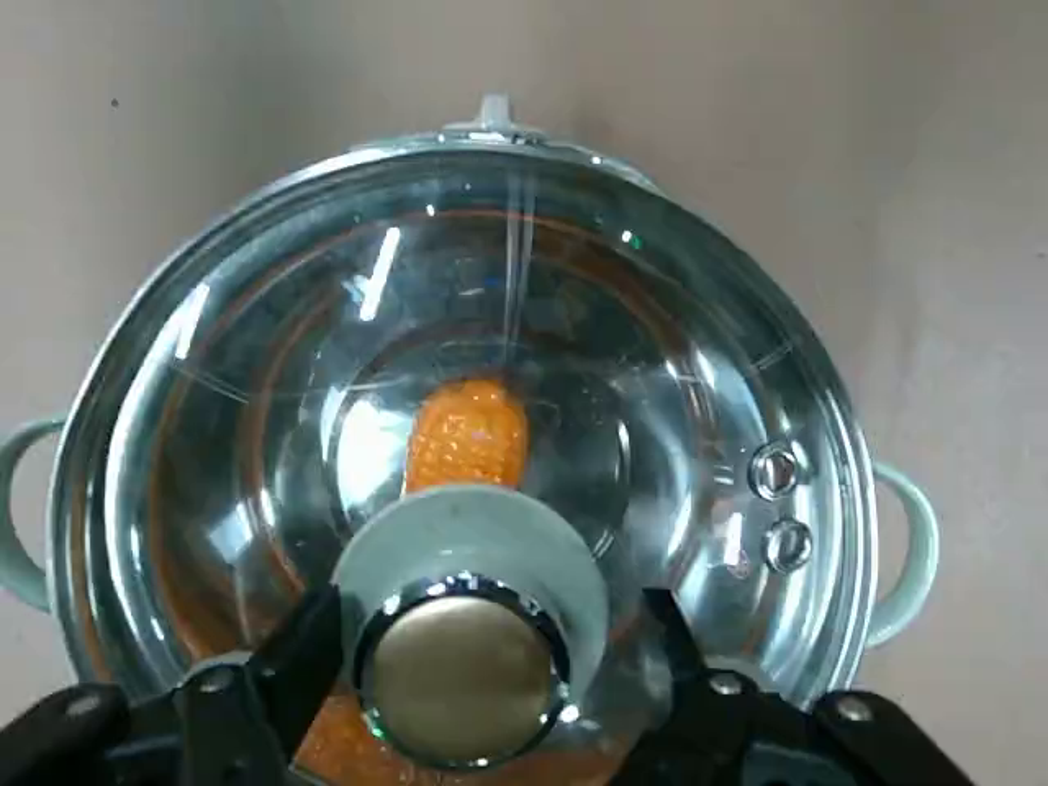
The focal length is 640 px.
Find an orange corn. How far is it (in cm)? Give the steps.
Pixel: (470, 426)
Endpoints: (411, 438), (526, 430)
Apparent size = √((526 - 411)² + (438 - 430)²) = 115 px
Actual size ≈ 3.8 cm
Distance = focal length · actual size / apparent size = 640 · 3.8 / 115 = 21.1 cm
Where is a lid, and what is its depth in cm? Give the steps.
Pixel: (413, 279)
Endpoints: (92, 368), (868, 514)
Apparent size = √((868 - 92)² + (514 - 368)²) = 790 px
Actual size ≈ 22.6 cm
Distance = focal length · actual size / apparent size = 640 · 22.6 / 790 = 18.3 cm
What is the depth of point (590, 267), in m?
0.194
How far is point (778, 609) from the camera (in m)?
0.195
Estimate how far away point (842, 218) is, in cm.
30.6
